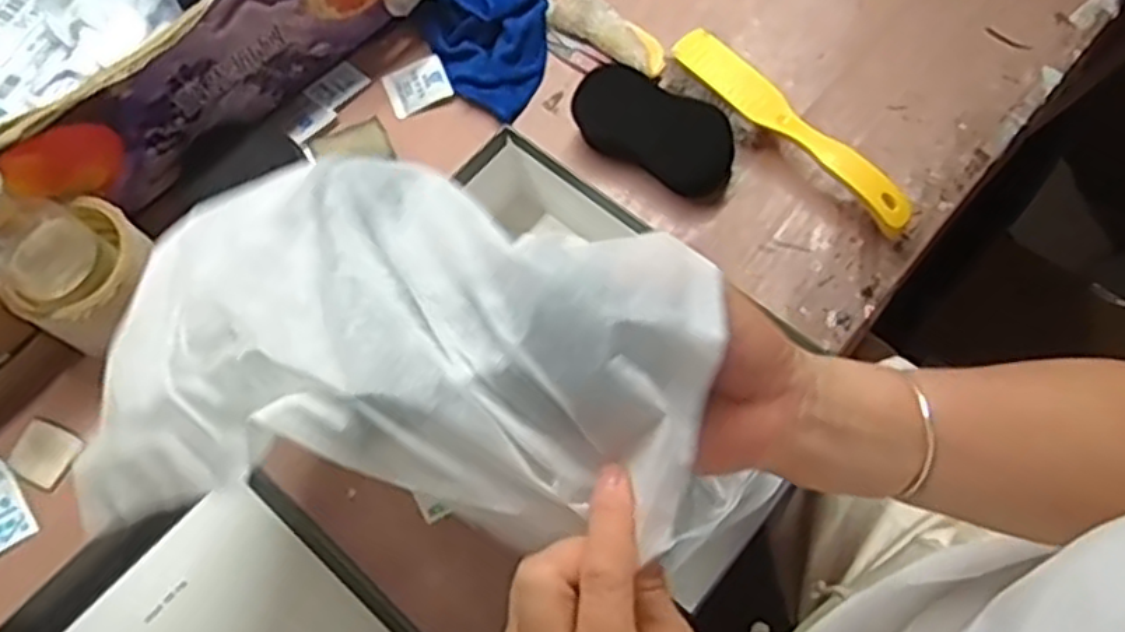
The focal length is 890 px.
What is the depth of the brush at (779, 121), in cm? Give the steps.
Edge pixels: (683, 36), (908, 223)
Actual size parallel to the image plane ≈ 22.5 cm
Size in pixels = √((908 − 683)² + (223 − 36)²) = 293 px
Depth = focal length × actual size / size in pixels = 890 × 22.5 / 293 = 68.3 cm
